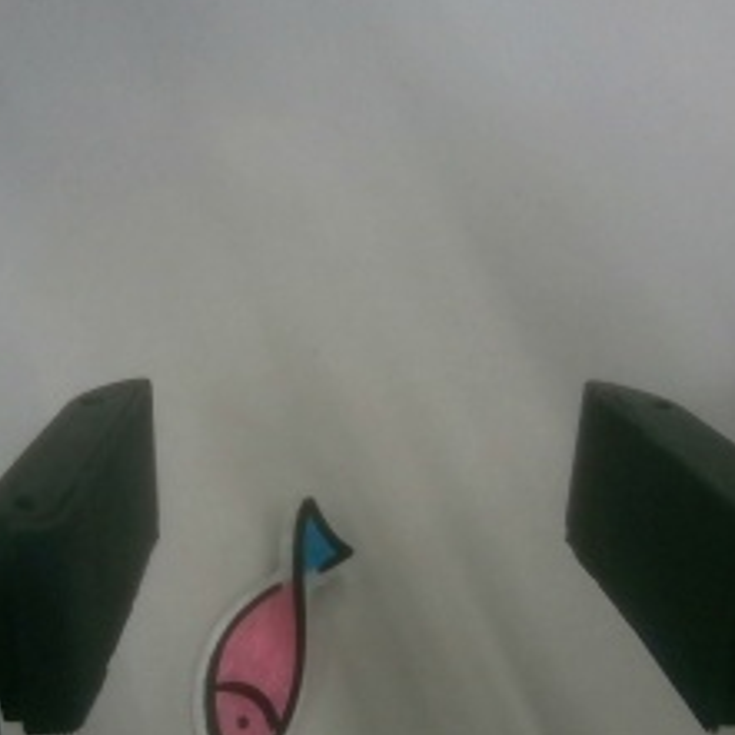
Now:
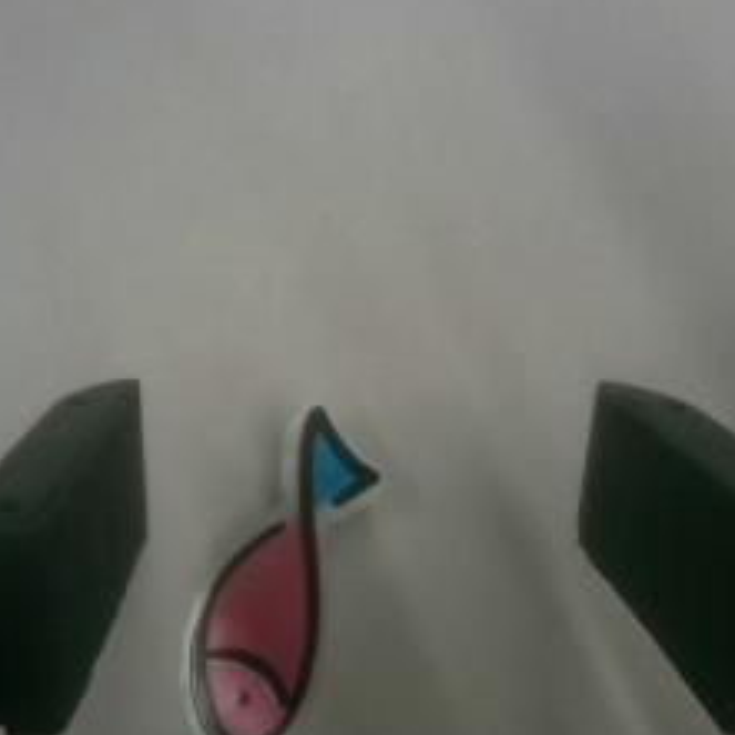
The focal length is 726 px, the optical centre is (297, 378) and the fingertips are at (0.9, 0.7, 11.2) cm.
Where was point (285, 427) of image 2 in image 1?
[283, 512]
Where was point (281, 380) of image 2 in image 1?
[277, 478]
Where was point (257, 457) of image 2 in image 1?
[260, 535]
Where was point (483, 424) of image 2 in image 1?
[432, 516]
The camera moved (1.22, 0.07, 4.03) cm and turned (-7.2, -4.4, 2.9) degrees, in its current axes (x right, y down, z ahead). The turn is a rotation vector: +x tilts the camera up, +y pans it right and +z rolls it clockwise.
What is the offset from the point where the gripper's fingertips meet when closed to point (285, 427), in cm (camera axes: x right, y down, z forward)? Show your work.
Match in image 1: (283, 512)
Lens distortion: small
Without the rotation = (283, 512) rotated by (7.2, 4.4, -2.9) degrees = (343, 419)
Shift in x = 343 - 285 = 58 px
Pixels from centre = 343 - 297 = 46 px
Depth = (focal length × move right - pixels from centre × move ahead) / shift = (726 × 1.22 - 46 × 4.03) / 58 = (885.72 - 185.38) / 58 = 700.34 / 58 = 12.1 cm
Right of the camera = (x - centre x) × depth / focal length = (285 - 297) × 12.1 / 726 = -0.2 cm
Down from the camera = (y - centre y) × depth / focal length = (427 - 378) × 12.1 / 726 = 0.8 cm
Offset = (right, down, depth) - fingertips = (-0.2, 0.8, 12.1) - (0.9, 0.7, 11.2) = (-1.1, 0.1, 0.9) cm
Between the fingers? maybe
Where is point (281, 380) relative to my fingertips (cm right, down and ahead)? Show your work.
Match in image 1: (277, 478)
Lens distortion: small
Without the rotation = (277, 478) rotated by (7.2, 4.4, -2.9) degrees = (336, 386)
Shift in x = 336 - 281 = 55 px
Pixels from centre = 336 - 297 = 39 px
Depth = (focal length × move right - pixels from centre × move ahead) / shift = (726 × 1.22 - 39 × 4.03) / 55 = (885.72 - 157.17) / 55 = 728.55 / 55 = 13.2 cm
Right of the camera = (x - centre x) × depth / focal length = (281 - 297) × 13.2 / 726 = -0.3 cm
Down from the camera = (y - centre y) × depth / focal length = (380 - 378) × 13.2 / 726 = 0.0 cm
Offset = (right, down, depth) - fingertips = (-0.3, 0.0, 13.2) - (0.9, 0.7, 11.2) = (-1.2, -0.7, 2.0) cm
Between the fingers? no
